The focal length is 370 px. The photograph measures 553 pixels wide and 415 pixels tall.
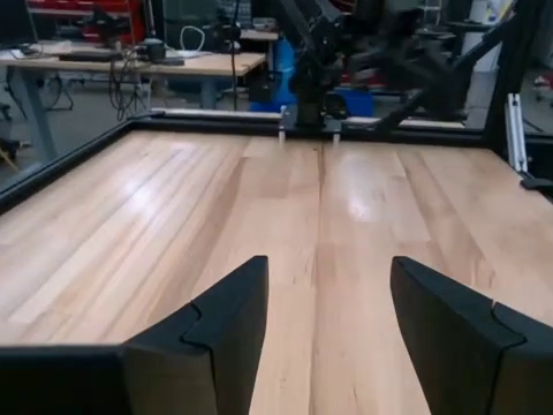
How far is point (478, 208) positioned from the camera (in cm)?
51.1

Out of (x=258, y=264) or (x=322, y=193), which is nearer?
(x=258, y=264)

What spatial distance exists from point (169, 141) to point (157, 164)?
0.12 m

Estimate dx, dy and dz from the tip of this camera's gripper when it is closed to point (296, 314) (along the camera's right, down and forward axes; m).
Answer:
(0.002, 0.076, 0.225)

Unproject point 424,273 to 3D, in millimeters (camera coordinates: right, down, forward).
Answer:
(36, 16, 89)

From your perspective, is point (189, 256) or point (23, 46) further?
point (23, 46)

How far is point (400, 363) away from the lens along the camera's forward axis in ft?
0.93

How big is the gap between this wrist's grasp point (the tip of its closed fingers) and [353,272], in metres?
0.29

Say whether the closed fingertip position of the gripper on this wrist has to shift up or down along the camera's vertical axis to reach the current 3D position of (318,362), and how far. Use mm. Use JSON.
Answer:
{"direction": "down", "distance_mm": 100}

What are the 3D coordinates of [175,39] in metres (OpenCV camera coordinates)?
(-0.722, -1.206, 2.726)

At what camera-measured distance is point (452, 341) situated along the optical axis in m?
0.07

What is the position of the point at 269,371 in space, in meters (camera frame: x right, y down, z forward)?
(-0.005, 0.124, 0.280)

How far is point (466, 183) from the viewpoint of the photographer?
1.910 feet

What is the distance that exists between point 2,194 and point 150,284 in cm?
29.1

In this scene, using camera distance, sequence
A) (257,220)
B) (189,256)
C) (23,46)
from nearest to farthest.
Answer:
(189,256) < (257,220) < (23,46)

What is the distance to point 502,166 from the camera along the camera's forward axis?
2.128ft

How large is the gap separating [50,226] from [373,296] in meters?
0.39

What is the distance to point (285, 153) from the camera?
2.275 feet

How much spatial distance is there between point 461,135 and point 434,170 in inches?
7.04

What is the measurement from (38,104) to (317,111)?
8.948ft

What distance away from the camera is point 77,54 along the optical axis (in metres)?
2.16

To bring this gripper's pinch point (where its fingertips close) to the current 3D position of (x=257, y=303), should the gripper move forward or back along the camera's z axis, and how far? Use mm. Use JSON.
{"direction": "back", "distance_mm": 19}

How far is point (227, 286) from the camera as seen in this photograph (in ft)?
0.28

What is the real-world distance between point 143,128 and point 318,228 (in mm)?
528

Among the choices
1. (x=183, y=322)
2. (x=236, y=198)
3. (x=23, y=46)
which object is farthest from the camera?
(x=23, y=46)

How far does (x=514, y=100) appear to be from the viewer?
666 millimetres

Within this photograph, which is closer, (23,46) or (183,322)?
(183,322)
